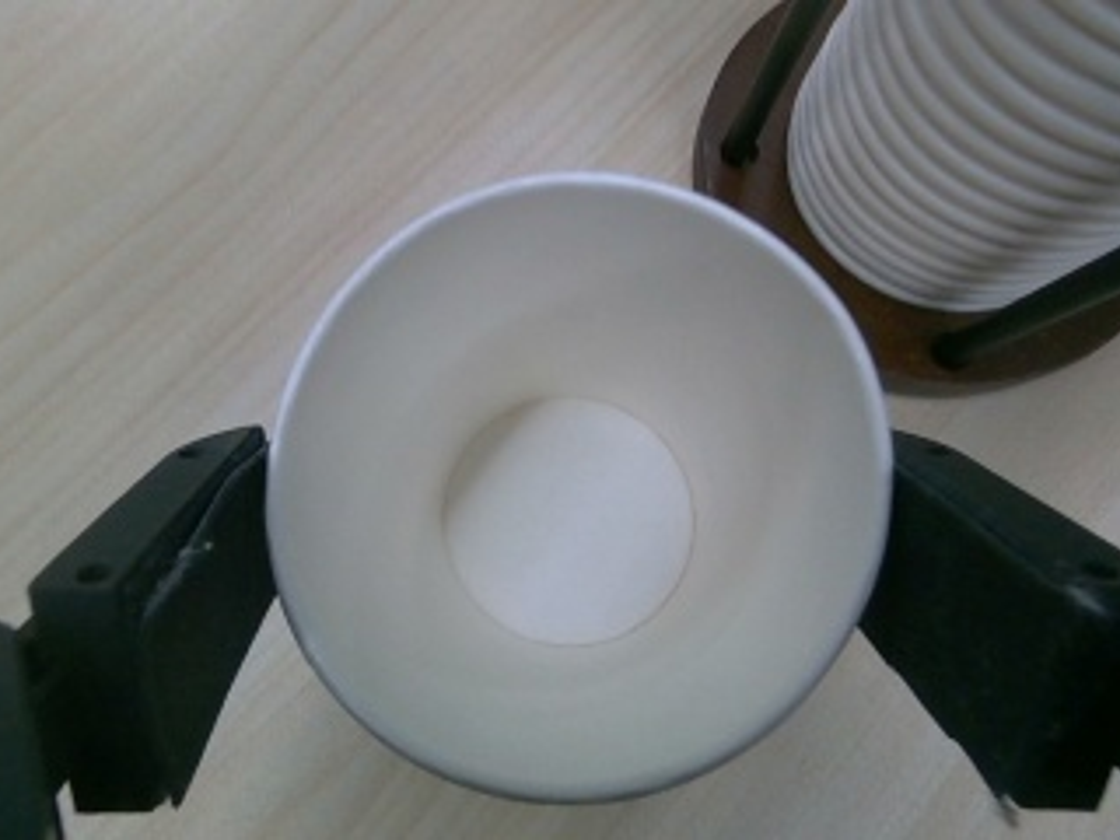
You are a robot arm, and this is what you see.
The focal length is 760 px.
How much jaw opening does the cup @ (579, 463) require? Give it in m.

0.068 m

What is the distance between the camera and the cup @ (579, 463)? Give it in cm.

14.0 cm

